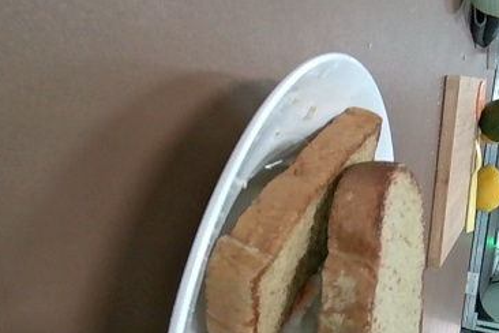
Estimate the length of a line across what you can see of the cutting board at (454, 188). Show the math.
Real size ≈ 24.2 cm
Opposite edges: (448, 254), (465, 76)
Size in pixels = √((465 − 448)² + (254 − 76)²) = 179 px
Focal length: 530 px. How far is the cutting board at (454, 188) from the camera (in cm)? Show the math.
Depth = focal length × real size / size in pixels = 530 × 24.2 / 179 = 71.7 cm
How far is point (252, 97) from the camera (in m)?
0.211
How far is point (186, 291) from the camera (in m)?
0.127
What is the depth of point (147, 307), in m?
0.169
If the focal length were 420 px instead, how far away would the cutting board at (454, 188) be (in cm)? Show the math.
Depth = focal length × real size / size in pixels = 420 × 24.2 / 179 = 56.8 cm
